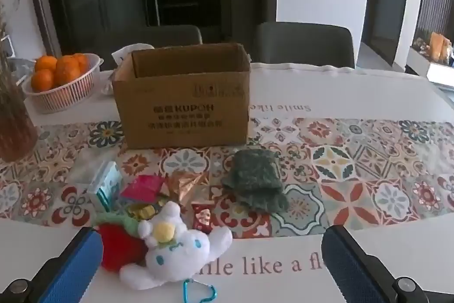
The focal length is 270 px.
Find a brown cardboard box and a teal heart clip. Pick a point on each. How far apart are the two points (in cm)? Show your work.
Brown cardboard box: at (179, 97), depth: about 43.7 cm
Teal heart clip: at (210, 297), depth: about 30.0 cm
Offset across the image: about 27.6 cm
Depth offset = 43.7 - 30.0 = 13.7 cm
Distance = sqrt(offset across the image^2 + depth offset^2) = sqrt(27.6^2 + 13.7^2) = 30.8 cm
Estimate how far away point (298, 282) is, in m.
0.308
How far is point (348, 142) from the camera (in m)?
0.505
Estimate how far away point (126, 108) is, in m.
0.450
